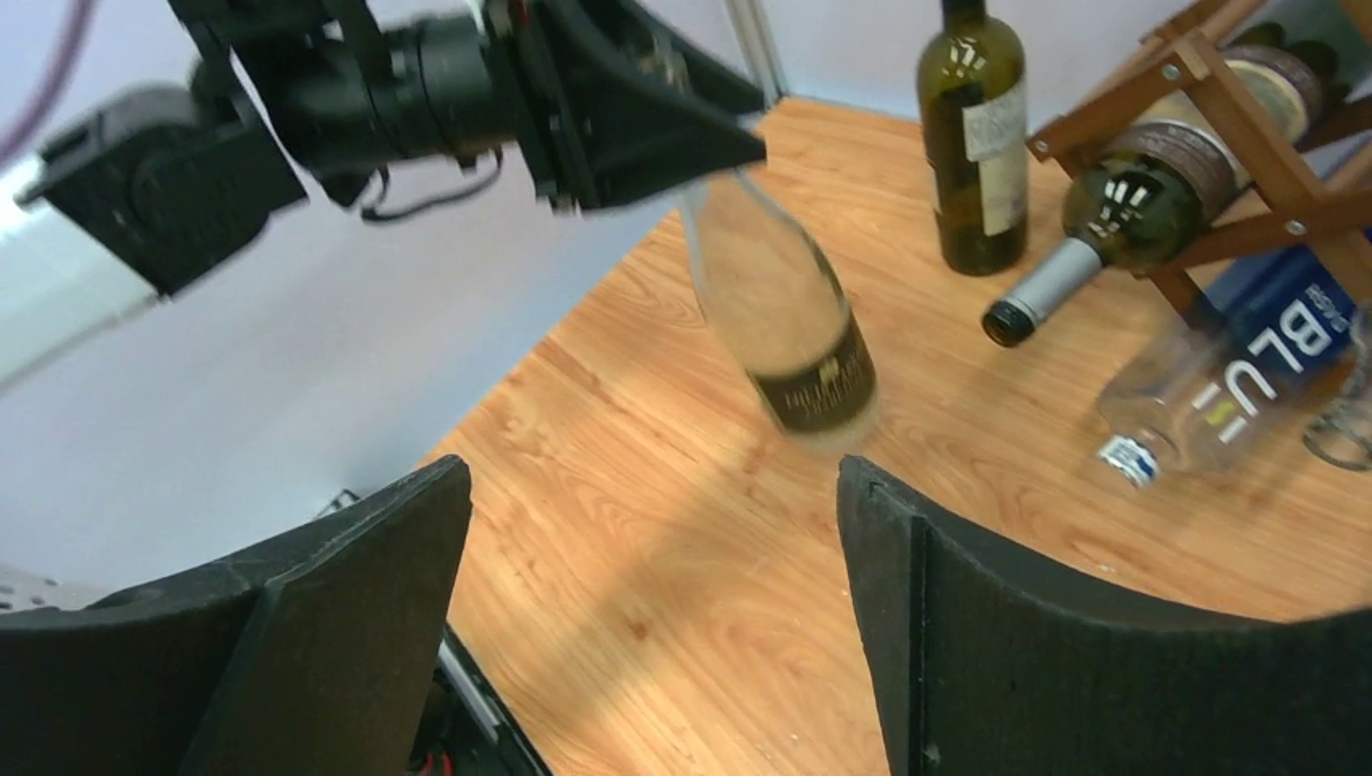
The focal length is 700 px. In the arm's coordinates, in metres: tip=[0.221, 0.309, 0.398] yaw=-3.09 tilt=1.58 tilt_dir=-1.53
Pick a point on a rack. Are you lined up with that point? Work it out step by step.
Rack: at (1298, 209)
Spot straight below the gripper: below the image
Offset right in the image ≈ 0.270 m
Offset up in the image ≈ 0.216 m
Image right, in the arm's axes = (cos(yaw), sin(yaw)) = (cos(-3.09), sin(-3.09)) = (-0.999, -0.052)
Image up, in the arm's axes = (-sin(yaw), cos(yaw)) = (0.052, -0.999)
Move = offset right * image right + offset up * image up = 0.270 * (-0.999, -0.052) + 0.216 * (0.052, -0.999) = (-0.258, -0.230) m
Goal = tip + move = (0.221, 0.309) + (-0.258, -0.230) = (-0.037, 0.079) m
Distance to move = sqrt((-0.258)^2 + (-0.230)^2) = 0.346 m
Lined up (within 0.02 m)? 0.346 >= 0.02, so no
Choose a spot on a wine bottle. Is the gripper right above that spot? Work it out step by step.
Wine bottle: at (769, 291)
Spot straight below the gripper: below the image
Offset right in the image ≈ 0.004 m
Offset up in the image ≈ 0.204 m
Image right, in the arm's axes = (cos(yaw), sin(yaw)) = (cos(-3.09), sin(-3.09)) = (-0.999, -0.052)
Image up, in the arm's axes = (-sin(yaw), cos(yaw)) = (0.052, -0.999)
Move = offset right * image right + offset up * image up = 0.004 * (-0.999, -0.052) + 0.204 * (0.052, -0.999) = (0.007, -0.204) m
Goal = tip + move = (0.221, 0.309) + (0.007, -0.204) = (0.228, 0.105) m
Distance to move = sqrt(0.007^2 + (-0.204)^2) = 0.204 m
Lined up (within 0.02 m)? 0.204 >= 0.02, so no
